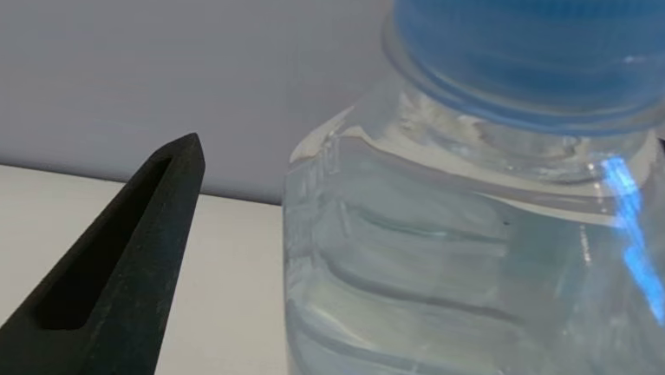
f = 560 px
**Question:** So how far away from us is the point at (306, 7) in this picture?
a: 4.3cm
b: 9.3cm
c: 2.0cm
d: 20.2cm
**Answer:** d: 20.2cm

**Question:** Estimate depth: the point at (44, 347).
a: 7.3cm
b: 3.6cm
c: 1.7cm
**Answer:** a: 7.3cm

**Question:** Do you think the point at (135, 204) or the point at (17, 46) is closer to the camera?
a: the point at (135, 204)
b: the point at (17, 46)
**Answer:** a: the point at (135, 204)

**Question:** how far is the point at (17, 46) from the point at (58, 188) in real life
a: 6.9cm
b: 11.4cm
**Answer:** a: 6.9cm

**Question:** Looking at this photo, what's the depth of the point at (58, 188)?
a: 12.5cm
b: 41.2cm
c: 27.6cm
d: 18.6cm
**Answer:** c: 27.6cm

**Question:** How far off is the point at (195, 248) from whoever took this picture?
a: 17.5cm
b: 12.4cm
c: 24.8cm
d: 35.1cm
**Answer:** c: 24.8cm

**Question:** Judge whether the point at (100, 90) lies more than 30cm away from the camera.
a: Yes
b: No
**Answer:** b: No

